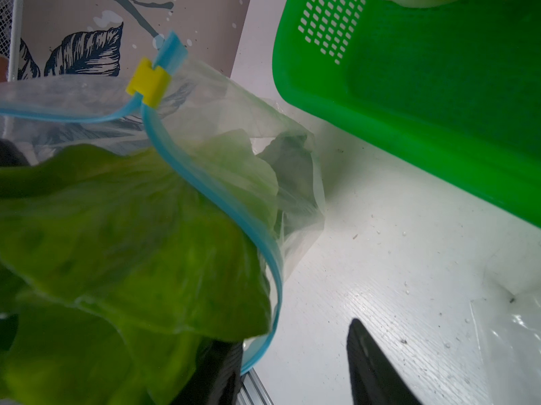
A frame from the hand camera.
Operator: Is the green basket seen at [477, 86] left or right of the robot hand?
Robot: Right!
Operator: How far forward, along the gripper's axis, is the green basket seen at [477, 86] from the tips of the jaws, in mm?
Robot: Around 164 mm to go.
